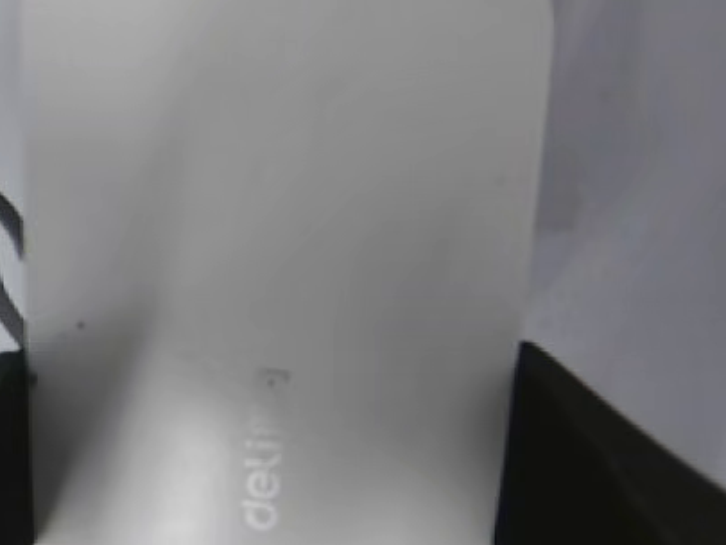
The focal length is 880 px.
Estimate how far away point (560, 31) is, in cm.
13.9
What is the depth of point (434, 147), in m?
0.107
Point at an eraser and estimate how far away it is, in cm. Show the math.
Position in the image: (285, 180)
Edges: (27, 284), (524, 287)
Apparent size = sqrt((524 - 27)**2 + (287 - 284)**2) = 497 px
Physical size ~ 6.2 cm
Distance from the camera = focal length * physical size / apparent size = 880 * 6.2 / 497 = 11.0 cm
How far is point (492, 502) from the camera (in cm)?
11.7
